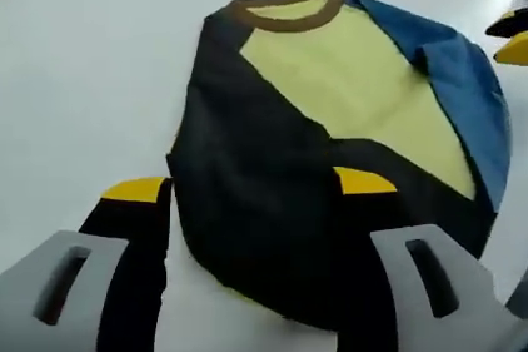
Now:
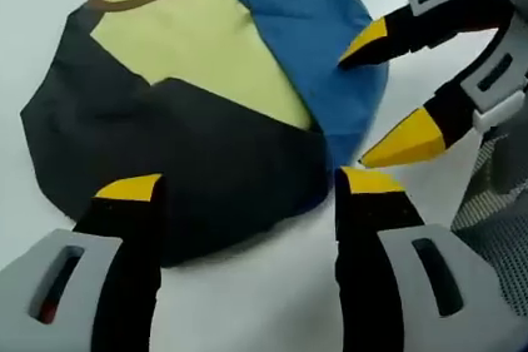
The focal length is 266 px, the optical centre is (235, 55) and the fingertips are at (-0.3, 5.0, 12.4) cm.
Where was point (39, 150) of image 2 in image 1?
[202, 212]
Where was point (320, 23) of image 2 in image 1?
[475, 95]
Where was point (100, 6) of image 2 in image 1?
[246, 19]
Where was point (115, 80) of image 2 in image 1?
[286, 124]
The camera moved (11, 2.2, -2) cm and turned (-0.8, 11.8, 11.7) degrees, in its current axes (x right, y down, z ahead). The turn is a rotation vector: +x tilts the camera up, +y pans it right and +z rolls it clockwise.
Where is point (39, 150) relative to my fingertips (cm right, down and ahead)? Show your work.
Match in image 1: (202, 212)
Lens distortion: too large to triangulate
Depth ≈ 14.1 cm
Right of the camera ≈ -13.9 cm
Down from the camera ≈ 6.7 cm
From the fingertips = (right, down, depth) - fingertips = (-13.9, 6.7, 14.1) - (-0.3, 5.0, 12.4) = (-13.6, 1.7, 1.7) cm
Is that point where the fingertips would close? no
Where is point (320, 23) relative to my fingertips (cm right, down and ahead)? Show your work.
Match in image 1: (475, 95)
Lens distortion: too large to triangulate
Depth ≈ 23.6 cm
Right of the camera ≈ 7.9 cm
Down from the camera ≈ -3.0 cm
From the fingertips = (right, down, depth) - fingertips = (7.9, -3.0, 23.6) - (-0.3, 5.0, 12.4) = (8.2, -8.0, 11.2) cm
Is that point where the fingertips would close? no
